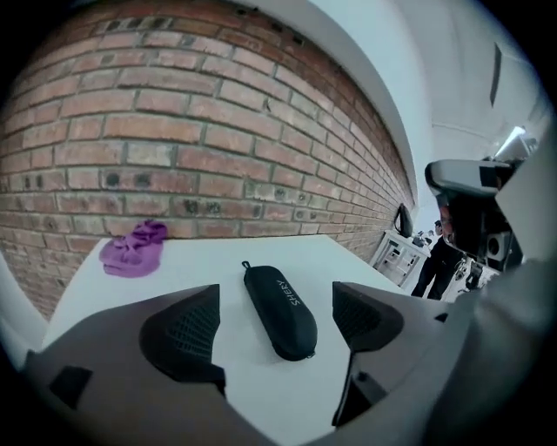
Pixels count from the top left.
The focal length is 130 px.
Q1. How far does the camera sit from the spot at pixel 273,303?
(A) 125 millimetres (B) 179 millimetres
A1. (B)

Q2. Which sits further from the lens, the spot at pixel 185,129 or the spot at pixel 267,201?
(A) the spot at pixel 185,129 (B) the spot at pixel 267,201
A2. (B)

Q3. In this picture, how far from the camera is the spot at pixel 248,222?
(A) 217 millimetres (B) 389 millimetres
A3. (B)

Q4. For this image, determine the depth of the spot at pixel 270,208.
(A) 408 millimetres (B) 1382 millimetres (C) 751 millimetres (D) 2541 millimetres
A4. (A)

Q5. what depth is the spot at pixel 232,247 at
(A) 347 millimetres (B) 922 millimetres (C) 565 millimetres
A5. (A)

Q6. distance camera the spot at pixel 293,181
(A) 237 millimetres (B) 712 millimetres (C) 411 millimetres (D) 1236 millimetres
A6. (C)

